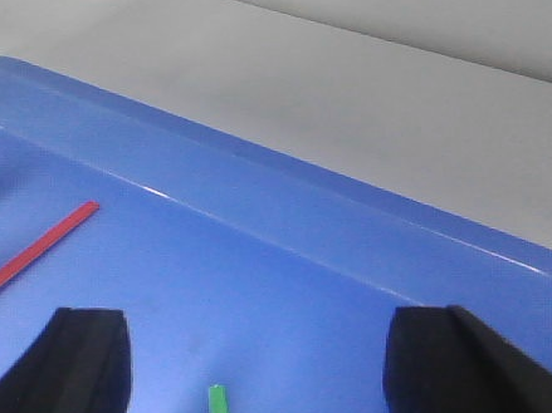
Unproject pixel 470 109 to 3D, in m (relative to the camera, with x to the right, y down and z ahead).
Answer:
(0.108, -0.054, 0.350)

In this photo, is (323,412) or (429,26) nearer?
(323,412)

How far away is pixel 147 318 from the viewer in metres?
0.23

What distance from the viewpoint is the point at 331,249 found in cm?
25.2

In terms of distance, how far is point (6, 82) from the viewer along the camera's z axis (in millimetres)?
307

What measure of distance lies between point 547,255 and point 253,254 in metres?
0.11

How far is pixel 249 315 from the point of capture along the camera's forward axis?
0.770 ft

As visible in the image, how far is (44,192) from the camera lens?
283mm

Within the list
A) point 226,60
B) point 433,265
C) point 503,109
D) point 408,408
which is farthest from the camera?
point 226,60

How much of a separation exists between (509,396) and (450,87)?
0.30 m

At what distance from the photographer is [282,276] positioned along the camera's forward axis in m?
0.25

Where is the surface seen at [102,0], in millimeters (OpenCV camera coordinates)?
(-127, -151, 451)

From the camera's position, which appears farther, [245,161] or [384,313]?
[245,161]

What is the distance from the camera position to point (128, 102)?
0.29 meters

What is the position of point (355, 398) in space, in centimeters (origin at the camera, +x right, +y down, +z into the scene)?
(2.6, 6.4, 21.2)

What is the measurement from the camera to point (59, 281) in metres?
0.24

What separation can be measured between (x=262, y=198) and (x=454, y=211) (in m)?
0.09

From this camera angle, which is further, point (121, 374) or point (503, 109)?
point (503, 109)

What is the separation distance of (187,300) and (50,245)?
0.07m

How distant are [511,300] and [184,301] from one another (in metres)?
0.12

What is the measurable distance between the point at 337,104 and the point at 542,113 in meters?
0.11

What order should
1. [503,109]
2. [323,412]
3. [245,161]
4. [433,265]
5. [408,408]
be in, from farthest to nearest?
[503,109]
[245,161]
[433,265]
[323,412]
[408,408]

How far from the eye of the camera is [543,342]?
21.8cm
